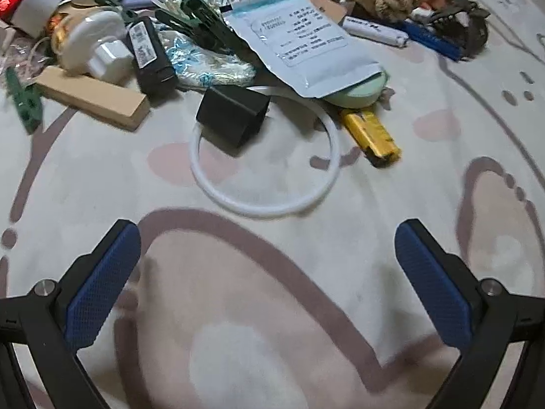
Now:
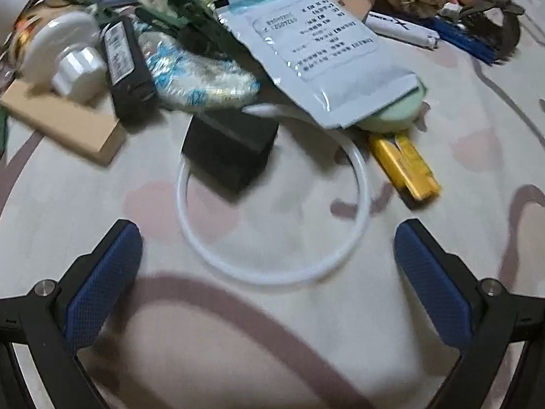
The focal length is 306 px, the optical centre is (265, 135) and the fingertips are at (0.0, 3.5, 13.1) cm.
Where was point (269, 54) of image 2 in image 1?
[263, 48]
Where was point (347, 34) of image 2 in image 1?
[323, 32]
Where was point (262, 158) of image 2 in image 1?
[258, 121]
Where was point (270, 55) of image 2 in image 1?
[264, 49]
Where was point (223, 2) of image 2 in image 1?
[227, 7]
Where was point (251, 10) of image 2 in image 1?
[249, 15]
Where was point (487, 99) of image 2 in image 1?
[448, 87]
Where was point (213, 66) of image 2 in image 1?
[219, 58]
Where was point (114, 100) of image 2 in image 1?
[139, 81]
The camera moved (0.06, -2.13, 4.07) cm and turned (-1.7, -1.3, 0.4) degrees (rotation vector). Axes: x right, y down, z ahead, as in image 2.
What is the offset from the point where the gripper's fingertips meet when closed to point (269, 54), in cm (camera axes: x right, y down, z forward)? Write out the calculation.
Match in image 1: (263, 48)
Lens distortion: too large to triangulate
Estimated depth: about 13.9 cm
Right of the camera = (x - centre x) * depth / focal length = (269 - 265) * 13.9 / 306 = 0.2 cm
Down from the camera = (y - centre y) * depth / focal length = (54 - 135) * 13.9 / 306 = -3.7 cm
From the fingertips = (right, down, depth) - fingertips = (0.2, -3.7, 13.9) - (0.0, 3.5, 13.1) = (0.2, -7.2, 0.8) cm
Between the fingers? no
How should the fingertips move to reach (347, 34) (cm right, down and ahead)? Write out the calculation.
Match in image 1: (323, 32)
Lens distortion: small
Without the rotation = (323, 32) rotated by (1.7, 1.3, -0.4) degrees = (330, 21)
Parallax in x = 330 - 347 = -17 px
Pixels from centre = 330 - 265 = 65 px
Depth = (focal length * move right - pixels from centre * move ahead) / parallax = (306 * 0.06 - 65 * 4.07) / (-17) = (18.36 - 264.55) / (-17) = -246.19 / (-17) = 14.5 cm
Right of the camera: about 4.2 cm
Down from the camera: about -5.1 cm
From the fingertips = (right, down, depth) - fingertips = (4.2, -5.1, 14.5) - (0.0, 3.5, 13.1) = (4.2, -8.6, 1.4) cm
Between the fingers? no
